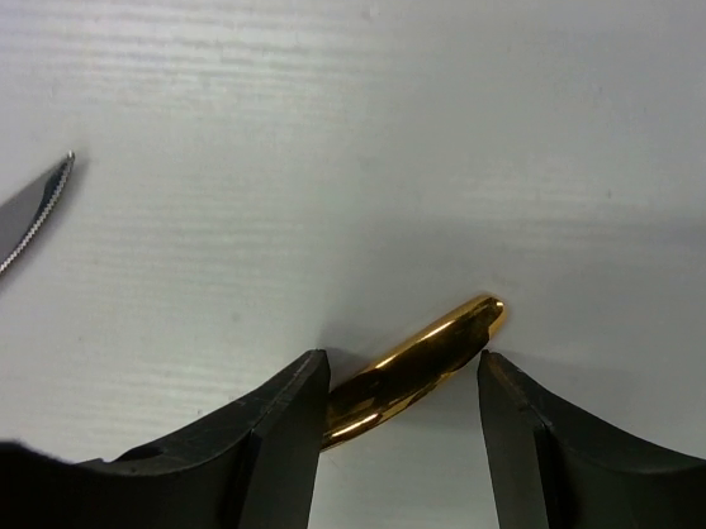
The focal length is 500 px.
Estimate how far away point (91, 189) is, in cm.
13.9
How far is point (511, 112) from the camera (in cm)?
13.4
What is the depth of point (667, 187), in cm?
13.9
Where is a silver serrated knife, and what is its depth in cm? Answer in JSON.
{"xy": [23, 215], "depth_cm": 14.1}
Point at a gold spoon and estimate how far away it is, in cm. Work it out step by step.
Position in the image: (429, 357)
Endpoints: (393, 348), (425, 394)
Size in the image = sqrt((425 - 393)^2 + (394 - 348)^2) = 56 px
Physical size ≈ 1.7 cm
Depth = focal length * physical size / size in the image = 500 * 1.7 / 56 = 15.2 cm
